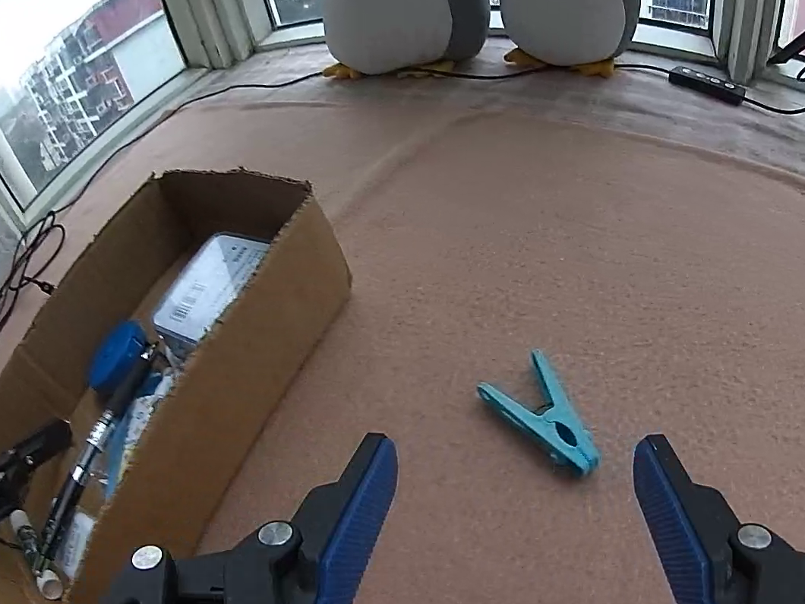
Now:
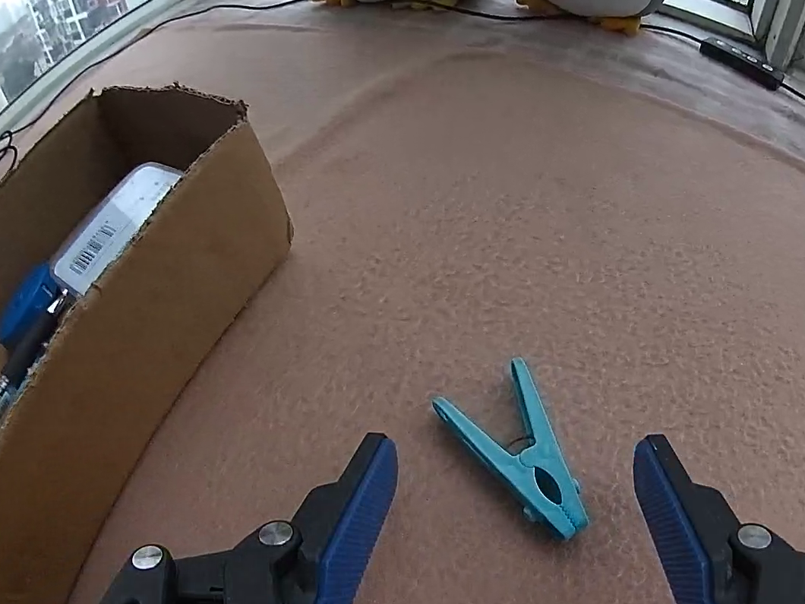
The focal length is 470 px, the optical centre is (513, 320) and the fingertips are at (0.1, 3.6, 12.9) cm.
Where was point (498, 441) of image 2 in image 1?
[528, 408]
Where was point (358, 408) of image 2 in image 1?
[421, 401]
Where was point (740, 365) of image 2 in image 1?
[711, 337]
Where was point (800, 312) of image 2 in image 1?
[766, 291]
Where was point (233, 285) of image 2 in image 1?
[312, 320]
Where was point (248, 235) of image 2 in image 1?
[321, 281]
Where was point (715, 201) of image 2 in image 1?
[686, 214]
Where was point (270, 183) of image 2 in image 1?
[333, 241]
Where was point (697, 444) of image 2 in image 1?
[681, 399]
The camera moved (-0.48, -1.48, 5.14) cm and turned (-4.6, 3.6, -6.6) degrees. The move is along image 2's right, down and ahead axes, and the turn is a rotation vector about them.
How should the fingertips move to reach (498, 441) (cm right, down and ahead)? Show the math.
Same point in image 1: (528, 408)
Lens distortion: small
Corrected for the turn = (528, 408) rotated by (4.6, -3.6, 6.6) degrees = (491, 369)
Disparity in y = 369 - 441 = -72 px
Pixels from centre = 369 - 320 = 49 px
Depth = (focal length * move down - pixels from centre * move ahead) / disparity = (470 * (-1.48) - 49 * 5.14) / (-72) = (-695.6 - 251.86) / (-72) = -947.46 / (-72) = 13.2 cm
Right of the camera = (x - centre x) * depth / focal length = (498 - 513) * 13.2 / 470 = -0.4 cm
Down from the camera = (y - centre y) * depth / focal length = (441 - 320) * 13.2 / 470 = 3.4 cm
Offset = (right, down, depth) - fingertips = (-0.4, 3.4, 13.2) - (0.1, 3.6, 12.9) = (-0.5, -0.2, 0.3) cm
If I closed now, would that point be between the fingertips? yes
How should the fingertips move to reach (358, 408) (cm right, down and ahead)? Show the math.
Same point in image 1: (421, 401)
Lens distortion: small
Corrected for the turn = (421, 401) rotated by (4.6, -3.6, 6.6) degrees = (384, 351)
Disparity in y = 351 - 408 = -57 px
Pixels from centre = 351 - 320 = 31 px
Depth = (focal length * move down - pixels from centre * move ahead) / disparity = (470 * (-1.48) - 31 * 5.14) / (-57) = (-695.6 - 159.34) / (-57) = -854.94 / (-57) = 15.0 cm
Right of the camera: about -5.2 cm
Down from the camera: about 3.0 cm
Offset = (right, down, depth) - fingertips = (-5.2, 3.0, 15.0) - (0.1, 3.6, 12.9) = (-5.3, -0.6, 2.1) cm
If I closed now, would that point be between the fingertips? no
